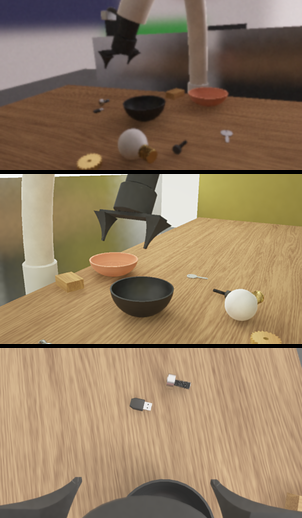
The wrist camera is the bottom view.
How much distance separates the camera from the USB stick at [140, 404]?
Roughly 28.0 cm.
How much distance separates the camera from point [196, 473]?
Roughly 27.6 cm.
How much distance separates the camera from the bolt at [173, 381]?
Roughly 26.9 cm.
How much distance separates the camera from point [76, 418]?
Roughly 28.6 cm.
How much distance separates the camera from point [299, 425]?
Roughly 28.3 cm.
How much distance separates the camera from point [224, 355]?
Roughly 29.7 cm.
